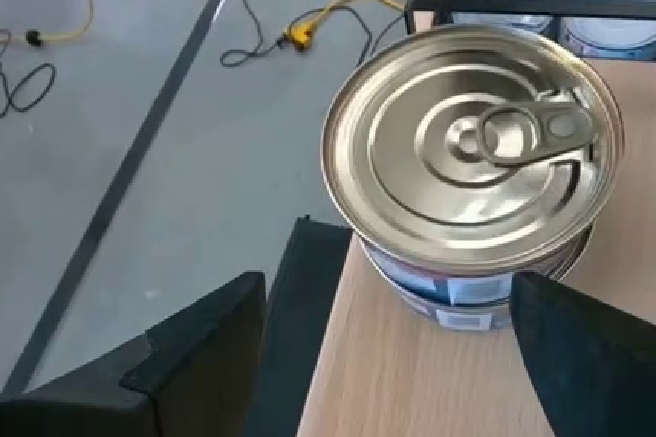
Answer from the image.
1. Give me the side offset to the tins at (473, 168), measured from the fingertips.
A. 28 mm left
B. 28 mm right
B
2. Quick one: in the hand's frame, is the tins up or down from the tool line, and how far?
15 mm up
